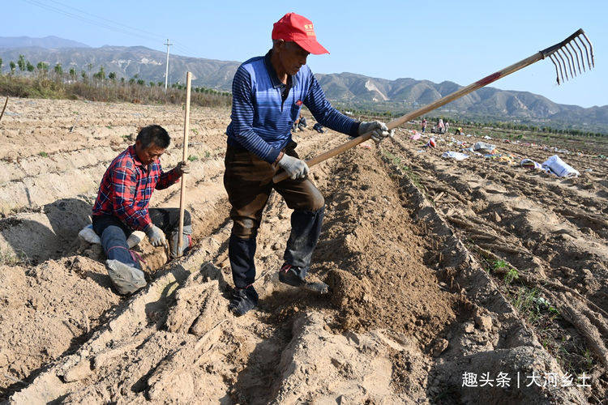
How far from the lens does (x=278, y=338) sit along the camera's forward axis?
9.25ft

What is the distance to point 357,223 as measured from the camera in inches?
187

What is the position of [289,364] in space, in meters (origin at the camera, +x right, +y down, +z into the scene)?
(-0.08, 0.94, 2.34)

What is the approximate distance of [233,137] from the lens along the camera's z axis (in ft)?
9.11

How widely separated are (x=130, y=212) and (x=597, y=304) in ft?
14.4

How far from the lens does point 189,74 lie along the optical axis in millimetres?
3920

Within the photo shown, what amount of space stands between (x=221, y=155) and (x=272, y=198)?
4204 millimetres

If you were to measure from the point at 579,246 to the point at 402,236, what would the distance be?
2152mm

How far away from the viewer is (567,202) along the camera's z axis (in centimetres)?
740

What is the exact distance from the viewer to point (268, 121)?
2773 mm

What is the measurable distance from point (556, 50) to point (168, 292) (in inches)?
141

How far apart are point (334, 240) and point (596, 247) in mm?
3253

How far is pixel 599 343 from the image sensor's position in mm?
2986

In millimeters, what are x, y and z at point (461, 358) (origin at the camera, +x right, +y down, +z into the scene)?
(1004, 994, 2553)

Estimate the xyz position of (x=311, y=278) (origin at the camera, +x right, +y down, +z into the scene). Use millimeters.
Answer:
(66, 651, 3443)

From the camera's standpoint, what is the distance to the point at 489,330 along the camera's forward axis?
2906mm

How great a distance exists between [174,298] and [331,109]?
1.89 meters

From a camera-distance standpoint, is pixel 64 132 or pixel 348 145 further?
pixel 64 132

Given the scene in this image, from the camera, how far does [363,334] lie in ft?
9.00

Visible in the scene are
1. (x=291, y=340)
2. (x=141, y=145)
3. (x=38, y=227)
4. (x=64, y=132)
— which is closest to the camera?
(x=291, y=340)

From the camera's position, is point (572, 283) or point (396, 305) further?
point (572, 283)

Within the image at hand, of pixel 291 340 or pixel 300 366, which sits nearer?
pixel 300 366

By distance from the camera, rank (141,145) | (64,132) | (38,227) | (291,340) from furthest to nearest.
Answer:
1. (64,132)
2. (38,227)
3. (141,145)
4. (291,340)
